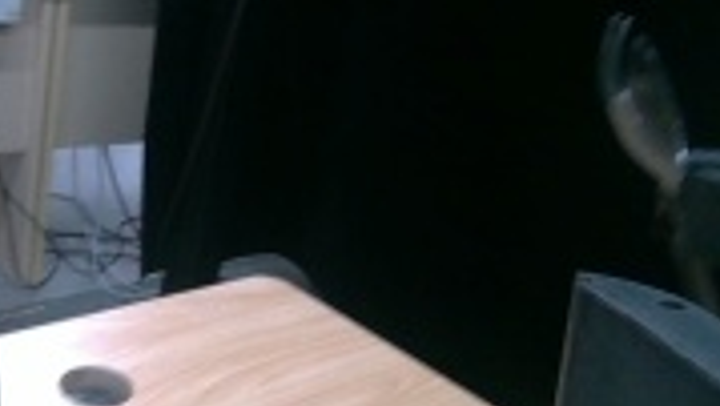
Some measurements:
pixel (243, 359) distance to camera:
0.64 m
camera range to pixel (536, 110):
1.44 m
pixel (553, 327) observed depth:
1.47 m
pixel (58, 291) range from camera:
1.80 m
